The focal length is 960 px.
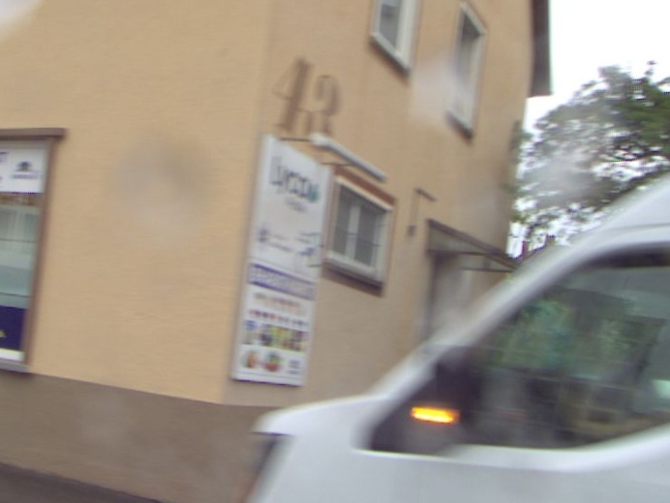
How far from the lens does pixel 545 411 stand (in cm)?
341

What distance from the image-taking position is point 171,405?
8744 millimetres

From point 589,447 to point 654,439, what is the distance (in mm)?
220

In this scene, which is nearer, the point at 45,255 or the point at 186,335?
the point at 186,335

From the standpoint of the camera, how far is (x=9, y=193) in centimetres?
1006

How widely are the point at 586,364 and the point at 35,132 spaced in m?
7.66

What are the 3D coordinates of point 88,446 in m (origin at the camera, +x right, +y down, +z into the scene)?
(-2.42, 1.82, 9.04)

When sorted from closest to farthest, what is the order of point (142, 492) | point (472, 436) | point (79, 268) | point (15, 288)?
point (472, 436), point (142, 492), point (79, 268), point (15, 288)

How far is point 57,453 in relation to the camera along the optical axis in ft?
30.2

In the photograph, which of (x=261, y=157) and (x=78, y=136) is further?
(x=78, y=136)

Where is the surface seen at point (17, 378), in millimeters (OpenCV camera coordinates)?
(-3290, 1248, 9521)

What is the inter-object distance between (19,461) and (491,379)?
7.08 m

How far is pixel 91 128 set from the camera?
9.60 meters

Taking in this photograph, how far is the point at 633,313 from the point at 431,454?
833 mm

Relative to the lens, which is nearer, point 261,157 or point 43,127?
point 261,157

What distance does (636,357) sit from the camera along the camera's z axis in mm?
3219

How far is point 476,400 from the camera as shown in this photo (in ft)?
11.7

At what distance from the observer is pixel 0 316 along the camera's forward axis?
9841 mm

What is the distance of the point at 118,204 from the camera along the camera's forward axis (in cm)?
929

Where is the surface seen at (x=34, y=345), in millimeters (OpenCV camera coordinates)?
(-3074, 905, 9440)

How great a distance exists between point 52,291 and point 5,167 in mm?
1581

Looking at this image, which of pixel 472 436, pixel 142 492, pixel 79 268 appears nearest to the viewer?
pixel 472 436

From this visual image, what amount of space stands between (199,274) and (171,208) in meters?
0.69
